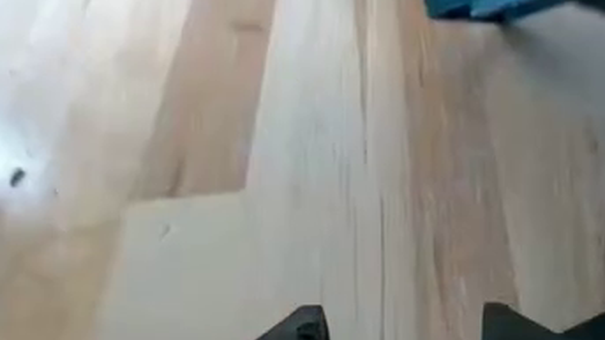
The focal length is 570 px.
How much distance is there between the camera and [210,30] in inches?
10.87

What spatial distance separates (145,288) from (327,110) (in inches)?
3.64

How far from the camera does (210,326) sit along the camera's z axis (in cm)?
17.1

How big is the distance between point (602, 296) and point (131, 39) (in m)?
0.235

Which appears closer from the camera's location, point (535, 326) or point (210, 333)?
point (535, 326)

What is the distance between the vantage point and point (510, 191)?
0.577 ft

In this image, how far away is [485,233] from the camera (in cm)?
16.8

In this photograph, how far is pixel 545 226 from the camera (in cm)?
16.4

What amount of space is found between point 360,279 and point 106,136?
0.130 metres

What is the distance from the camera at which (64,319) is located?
18.6cm

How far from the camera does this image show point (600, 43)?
0.210 meters

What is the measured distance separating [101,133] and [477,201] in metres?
0.155

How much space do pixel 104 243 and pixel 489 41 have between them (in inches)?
6.41

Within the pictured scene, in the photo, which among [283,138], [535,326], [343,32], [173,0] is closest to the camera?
[535,326]

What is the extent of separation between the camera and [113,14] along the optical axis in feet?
1.005

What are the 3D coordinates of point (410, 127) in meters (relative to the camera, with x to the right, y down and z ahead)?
(0.039, -0.015, 0.205)

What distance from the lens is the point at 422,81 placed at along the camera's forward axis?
21.9 centimetres

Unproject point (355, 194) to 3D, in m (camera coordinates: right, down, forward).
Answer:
(0.018, 0.008, 0.191)

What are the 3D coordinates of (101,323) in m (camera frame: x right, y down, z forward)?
(-0.063, 0.049, 0.182)

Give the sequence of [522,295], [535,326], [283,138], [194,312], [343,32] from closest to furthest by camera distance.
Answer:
1. [535,326]
2. [522,295]
3. [194,312]
4. [283,138]
5. [343,32]

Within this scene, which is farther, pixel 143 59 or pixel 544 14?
pixel 143 59

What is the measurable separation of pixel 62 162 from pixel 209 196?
0.071m

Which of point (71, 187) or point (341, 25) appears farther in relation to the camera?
point (341, 25)
